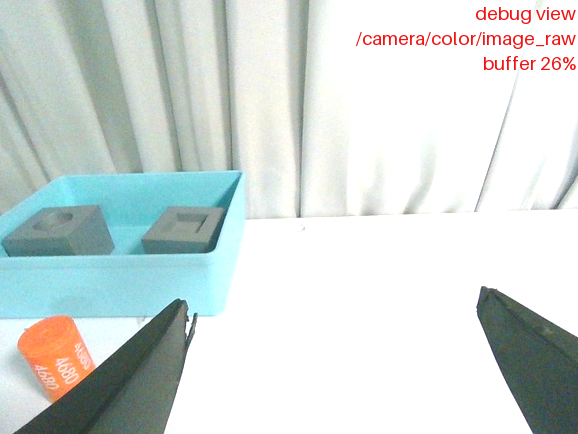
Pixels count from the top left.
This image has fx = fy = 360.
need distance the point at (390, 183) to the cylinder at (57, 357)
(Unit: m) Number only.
0.519
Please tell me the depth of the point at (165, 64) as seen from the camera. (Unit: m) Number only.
0.521
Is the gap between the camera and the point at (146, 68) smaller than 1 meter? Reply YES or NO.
YES
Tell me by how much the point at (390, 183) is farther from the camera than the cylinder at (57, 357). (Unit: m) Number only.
0.294
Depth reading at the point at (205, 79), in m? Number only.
0.518
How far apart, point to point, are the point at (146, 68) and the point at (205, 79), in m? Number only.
0.086
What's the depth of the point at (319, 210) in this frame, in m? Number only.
0.649
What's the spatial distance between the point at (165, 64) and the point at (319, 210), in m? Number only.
0.338
